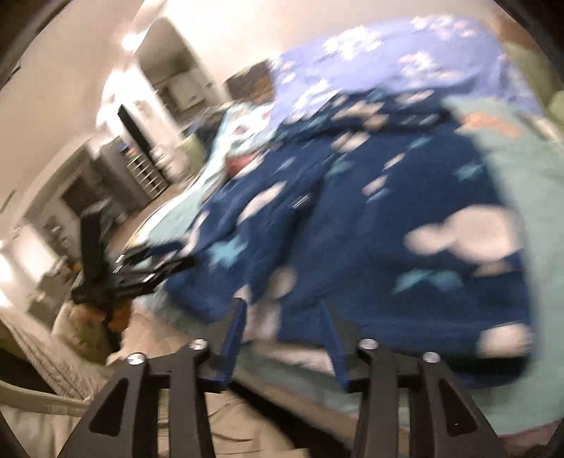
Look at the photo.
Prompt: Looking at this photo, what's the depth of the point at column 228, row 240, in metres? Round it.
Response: Somewhere near 0.23 metres.

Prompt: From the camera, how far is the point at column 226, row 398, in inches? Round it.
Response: Approximately 8 inches.

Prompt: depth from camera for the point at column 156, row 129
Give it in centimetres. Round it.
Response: Approximately 246 centimetres.

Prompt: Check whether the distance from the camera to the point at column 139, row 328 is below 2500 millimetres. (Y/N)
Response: Y

